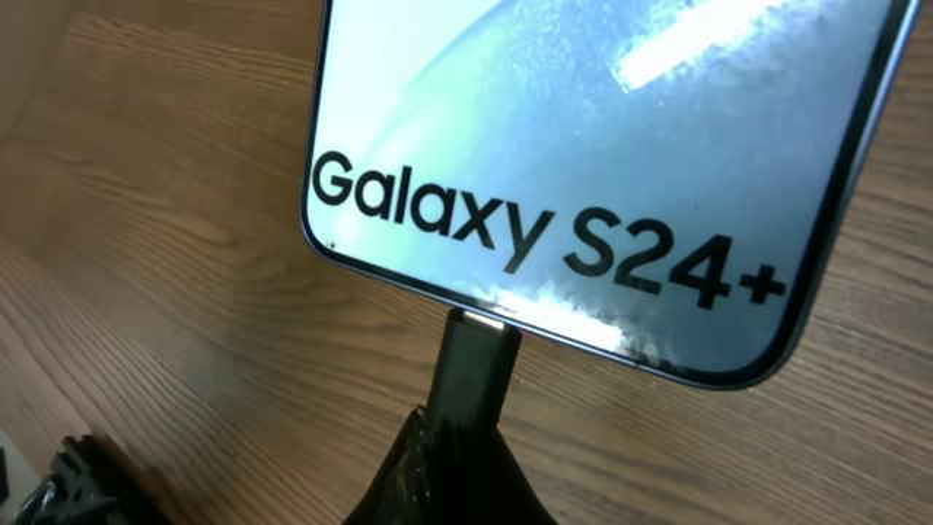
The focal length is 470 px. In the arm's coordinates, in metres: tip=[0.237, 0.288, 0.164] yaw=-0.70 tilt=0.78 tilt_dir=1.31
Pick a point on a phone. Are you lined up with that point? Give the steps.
Phone: at (585, 155)
Spot straight below the gripper: (587, 406)
Error right in the picture ≈ 0.032 m
Error up in the picture ≈ 0.038 m
Picture right, in the arm's axes = (cos(yaw), sin(yaw)) = (cos(-0.70), sin(-0.70)) = (0.765, -0.644)
Picture up, in the arm's axes = (-sin(yaw), cos(yaw)) = (0.644, 0.765)
Move = error right × picture right + error up × picture up = 0.032 × (0.765, -0.644) + 0.038 × (0.644, 0.765) = (0.049, 0.008) m
New position = tip + move = (0.237, 0.288) + (0.049, 0.008) = (0.286, 0.296) m
Distance to move = √(0.049² + 0.008²) = 0.050 m
Lined up (within 0.02 m)? 0.050 ≥ 0.02, so no
